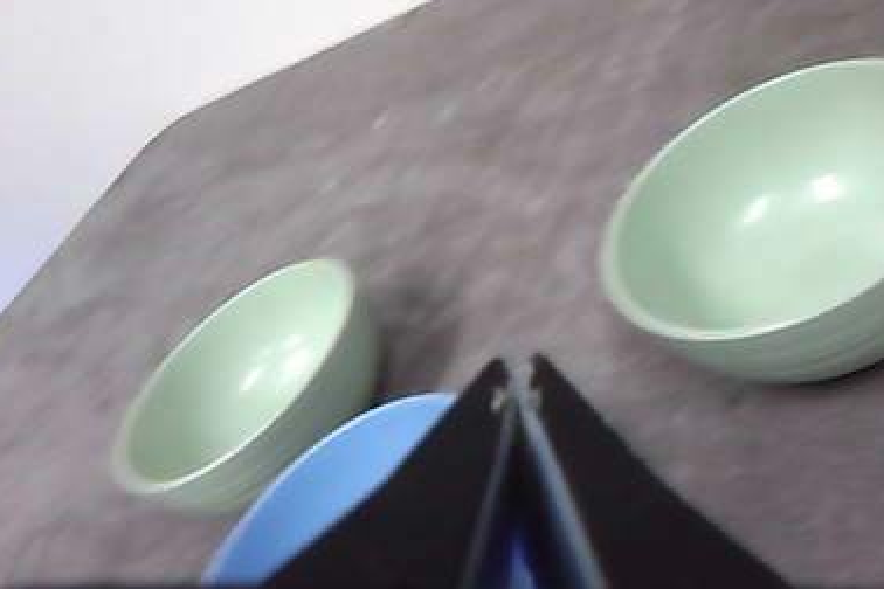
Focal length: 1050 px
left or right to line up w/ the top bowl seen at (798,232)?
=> The answer is right.
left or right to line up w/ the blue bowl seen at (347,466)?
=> The answer is left.
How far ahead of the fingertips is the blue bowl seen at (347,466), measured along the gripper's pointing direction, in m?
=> About 0.224 m, forward only.
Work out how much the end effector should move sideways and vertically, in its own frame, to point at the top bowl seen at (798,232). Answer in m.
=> The gripper should go 0.111 m to the right and 0.097 m down.
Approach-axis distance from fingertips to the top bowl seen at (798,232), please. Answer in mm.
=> Something like 266 mm.
